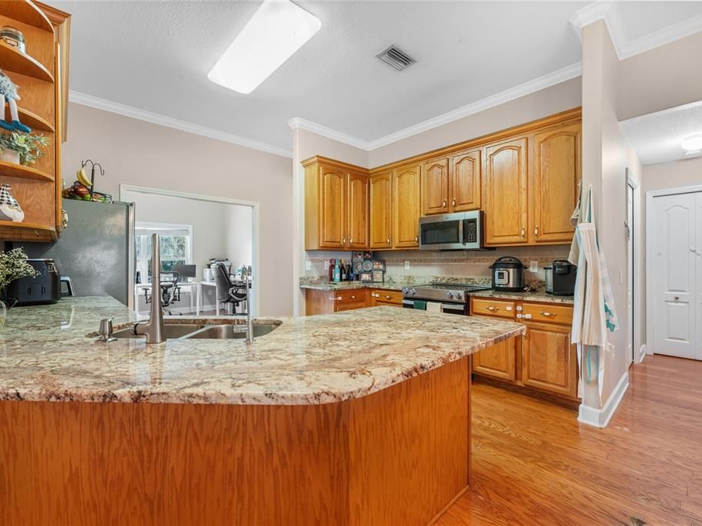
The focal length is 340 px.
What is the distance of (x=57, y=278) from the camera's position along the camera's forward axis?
7.86 feet

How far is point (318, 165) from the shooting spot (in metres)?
3.98

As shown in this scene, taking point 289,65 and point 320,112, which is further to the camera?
point 320,112

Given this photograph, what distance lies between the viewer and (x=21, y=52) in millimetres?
1503

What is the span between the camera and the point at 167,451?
0.94 meters

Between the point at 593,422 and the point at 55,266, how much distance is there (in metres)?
4.07

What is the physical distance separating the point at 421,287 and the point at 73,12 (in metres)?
3.42

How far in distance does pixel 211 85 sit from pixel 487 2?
2.41 meters

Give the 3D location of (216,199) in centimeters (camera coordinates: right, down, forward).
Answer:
(-169, -80, 426)

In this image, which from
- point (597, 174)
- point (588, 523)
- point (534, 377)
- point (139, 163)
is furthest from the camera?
point (139, 163)

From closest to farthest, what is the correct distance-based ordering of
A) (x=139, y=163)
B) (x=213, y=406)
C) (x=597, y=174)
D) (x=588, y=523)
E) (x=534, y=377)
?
1. (x=213, y=406)
2. (x=588, y=523)
3. (x=597, y=174)
4. (x=534, y=377)
5. (x=139, y=163)

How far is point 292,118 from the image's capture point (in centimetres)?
393

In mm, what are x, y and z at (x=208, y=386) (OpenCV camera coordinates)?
(-314, 272, 748)

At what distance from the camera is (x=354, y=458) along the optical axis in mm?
1002

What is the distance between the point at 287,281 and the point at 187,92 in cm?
264

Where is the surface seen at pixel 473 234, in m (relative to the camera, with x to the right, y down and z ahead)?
(1.24, -0.28, 3.37)

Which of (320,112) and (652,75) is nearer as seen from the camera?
(652,75)

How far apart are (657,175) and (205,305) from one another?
28.5 ft

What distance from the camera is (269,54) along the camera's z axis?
101 inches

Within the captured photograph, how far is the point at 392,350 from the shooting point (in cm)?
104

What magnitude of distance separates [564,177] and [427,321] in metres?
2.16

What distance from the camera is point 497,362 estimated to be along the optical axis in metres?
2.91

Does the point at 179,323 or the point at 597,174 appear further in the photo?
the point at 597,174
